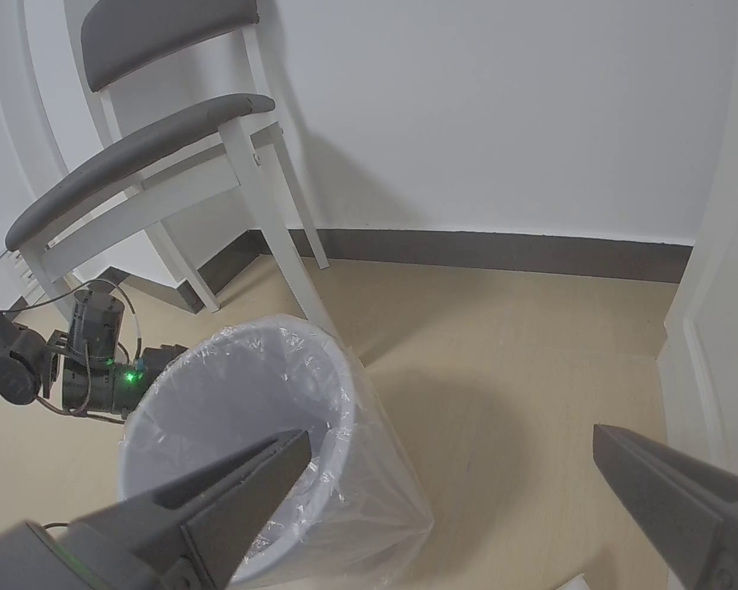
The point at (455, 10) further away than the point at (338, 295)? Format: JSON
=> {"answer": false}
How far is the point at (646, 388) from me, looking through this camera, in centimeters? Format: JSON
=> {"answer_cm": 32.4}
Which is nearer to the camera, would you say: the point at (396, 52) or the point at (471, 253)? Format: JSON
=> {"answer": "point at (396, 52)"}
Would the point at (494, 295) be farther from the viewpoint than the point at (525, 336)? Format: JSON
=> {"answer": true}
